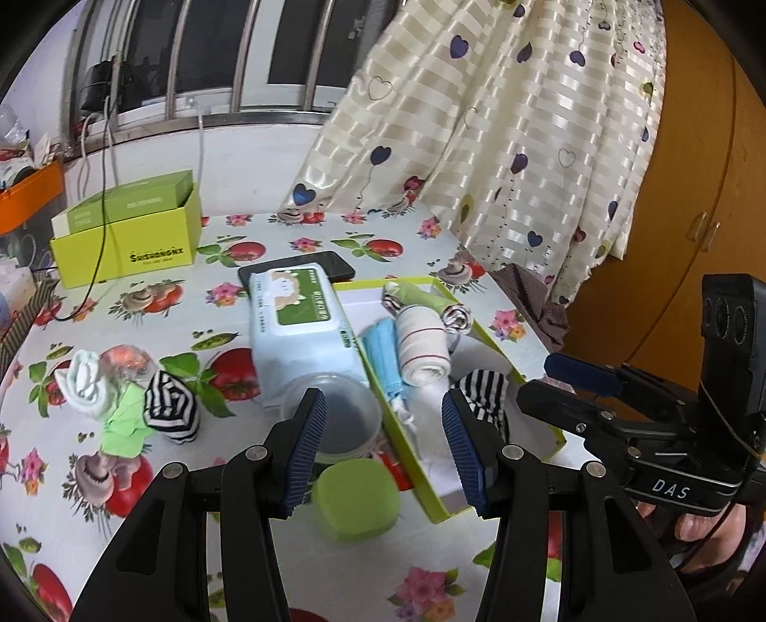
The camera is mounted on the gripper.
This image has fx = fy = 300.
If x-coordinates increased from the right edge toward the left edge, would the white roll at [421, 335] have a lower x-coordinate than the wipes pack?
yes
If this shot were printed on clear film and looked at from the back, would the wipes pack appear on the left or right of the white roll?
right
